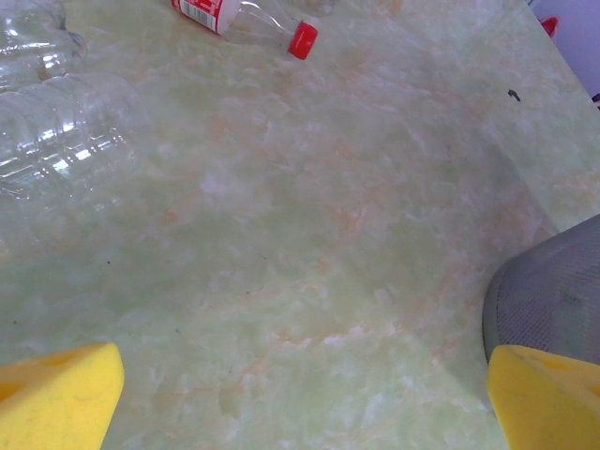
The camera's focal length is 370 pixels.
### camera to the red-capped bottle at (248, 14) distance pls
13.1 in.

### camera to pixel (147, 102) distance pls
11.8 in.

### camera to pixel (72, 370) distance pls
3.0 in.

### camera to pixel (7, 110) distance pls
8.2 in.

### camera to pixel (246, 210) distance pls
11.4 in.

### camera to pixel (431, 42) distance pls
19.0 in.

